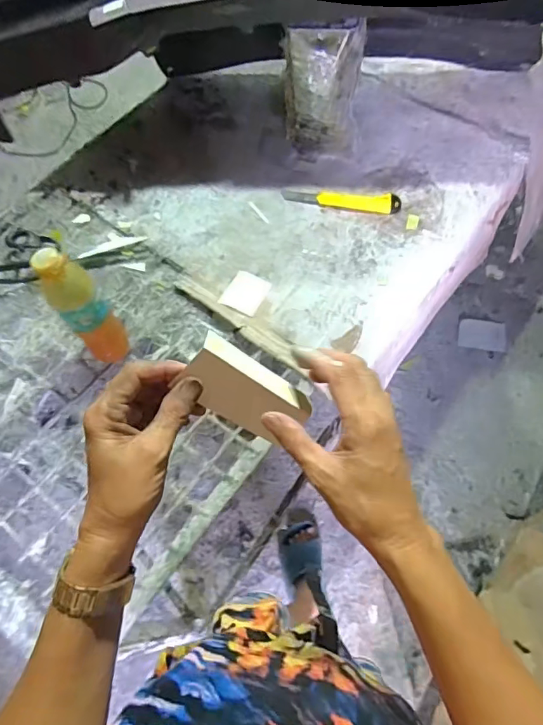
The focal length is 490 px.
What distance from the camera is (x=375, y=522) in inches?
12.75

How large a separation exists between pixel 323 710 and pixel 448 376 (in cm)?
127.0

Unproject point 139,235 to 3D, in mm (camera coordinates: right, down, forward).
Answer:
(-219, -212, 811)

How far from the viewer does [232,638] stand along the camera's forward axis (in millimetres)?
462

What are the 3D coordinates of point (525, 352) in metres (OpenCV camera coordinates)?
(0.789, -0.033, 1.513)

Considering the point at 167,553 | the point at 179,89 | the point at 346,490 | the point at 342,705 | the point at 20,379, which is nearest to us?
the point at 346,490

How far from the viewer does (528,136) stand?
2.927 ft

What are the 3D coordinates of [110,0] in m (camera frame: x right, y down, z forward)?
(-0.203, -0.456, 0.614)

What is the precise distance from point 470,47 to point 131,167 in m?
0.657

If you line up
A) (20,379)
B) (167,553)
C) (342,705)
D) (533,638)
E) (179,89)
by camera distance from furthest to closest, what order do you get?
(533,638)
(179,89)
(20,379)
(167,553)
(342,705)

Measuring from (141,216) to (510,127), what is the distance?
697 mm

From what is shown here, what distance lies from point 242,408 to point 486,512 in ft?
3.950

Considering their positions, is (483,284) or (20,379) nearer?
(20,379)

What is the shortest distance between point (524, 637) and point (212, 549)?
0.776 m

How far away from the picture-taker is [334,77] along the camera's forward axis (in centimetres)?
72.9

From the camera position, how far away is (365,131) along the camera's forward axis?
2.948 ft

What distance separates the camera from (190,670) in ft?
1.257

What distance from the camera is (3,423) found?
0.681m

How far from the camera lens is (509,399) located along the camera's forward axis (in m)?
1.462

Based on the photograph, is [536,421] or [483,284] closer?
[536,421]

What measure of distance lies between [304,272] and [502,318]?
3.346 feet

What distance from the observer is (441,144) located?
35.22 inches

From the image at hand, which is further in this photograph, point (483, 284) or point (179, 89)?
point (483, 284)
